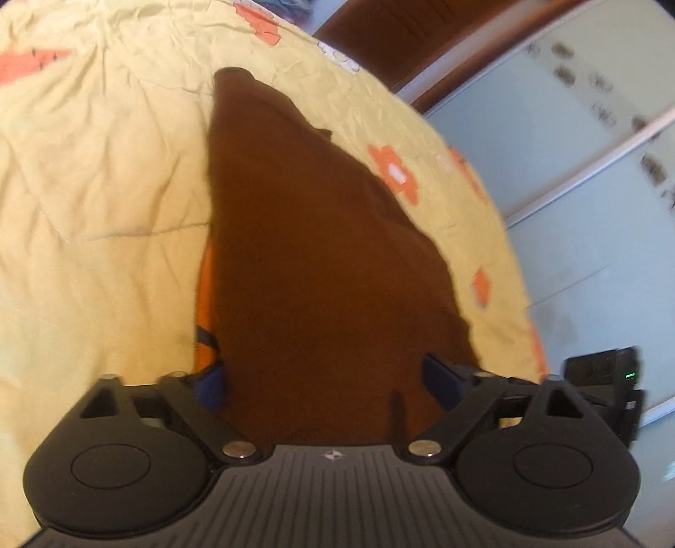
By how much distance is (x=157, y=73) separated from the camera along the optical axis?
7.26 inches

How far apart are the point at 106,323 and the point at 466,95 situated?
1638 millimetres

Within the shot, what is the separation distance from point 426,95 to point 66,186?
165.1 centimetres

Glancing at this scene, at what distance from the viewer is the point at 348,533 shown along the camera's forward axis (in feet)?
0.127

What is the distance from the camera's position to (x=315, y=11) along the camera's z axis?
167.0cm

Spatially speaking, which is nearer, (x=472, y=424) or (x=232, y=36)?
(x=472, y=424)

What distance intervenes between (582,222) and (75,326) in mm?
1126

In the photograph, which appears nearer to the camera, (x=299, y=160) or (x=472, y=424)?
(x=472, y=424)

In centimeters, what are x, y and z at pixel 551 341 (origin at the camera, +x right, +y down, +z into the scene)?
(66.4, 17.9, 78.3)

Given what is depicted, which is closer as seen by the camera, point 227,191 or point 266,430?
point 266,430

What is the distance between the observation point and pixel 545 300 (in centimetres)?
82.4

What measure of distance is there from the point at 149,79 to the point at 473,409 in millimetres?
279

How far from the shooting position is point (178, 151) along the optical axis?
0.173 m

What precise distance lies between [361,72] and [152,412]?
670mm

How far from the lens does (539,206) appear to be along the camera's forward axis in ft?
2.893

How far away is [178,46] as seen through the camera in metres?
0.213

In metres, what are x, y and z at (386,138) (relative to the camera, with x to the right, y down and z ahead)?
(0.082, -0.216, 0.437)

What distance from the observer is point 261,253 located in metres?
0.163

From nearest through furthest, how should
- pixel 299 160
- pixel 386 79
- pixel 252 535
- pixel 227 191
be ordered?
pixel 252 535 → pixel 227 191 → pixel 299 160 → pixel 386 79

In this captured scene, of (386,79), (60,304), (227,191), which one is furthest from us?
(386,79)

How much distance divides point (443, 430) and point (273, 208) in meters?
0.148

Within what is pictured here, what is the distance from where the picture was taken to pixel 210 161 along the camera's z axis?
182 millimetres

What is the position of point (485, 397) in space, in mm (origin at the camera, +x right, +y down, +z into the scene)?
(44, 33, 79)
